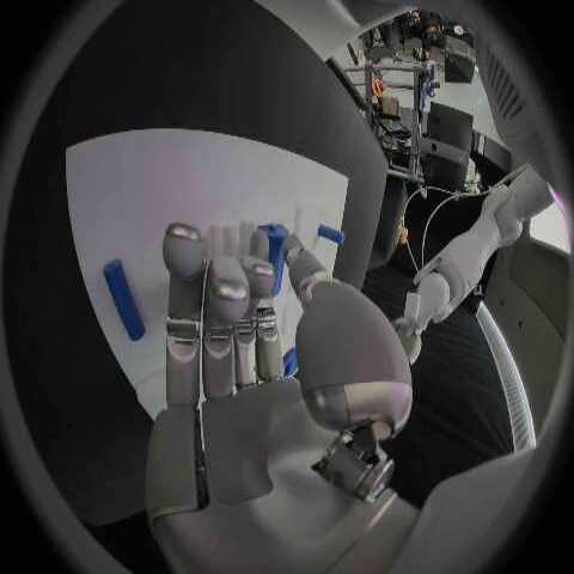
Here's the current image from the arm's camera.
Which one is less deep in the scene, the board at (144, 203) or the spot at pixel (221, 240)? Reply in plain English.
Out of the board at (144, 203) and the spot at pixel (221, 240), closest to the camera is the board at (144, 203).
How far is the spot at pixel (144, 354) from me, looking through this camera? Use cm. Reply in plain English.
The camera is separated from the spot at pixel (144, 354) by 11.2 cm.
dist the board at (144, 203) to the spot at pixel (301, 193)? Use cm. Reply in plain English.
Straight-line distance, the board at (144, 203) to the spot at pixel (301, 193): 17.6 cm.
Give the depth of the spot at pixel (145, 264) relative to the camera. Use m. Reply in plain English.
The camera sees the spot at pixel (145, 264) at a depth of 0.097 m.
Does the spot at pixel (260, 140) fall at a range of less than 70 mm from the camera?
Nope.
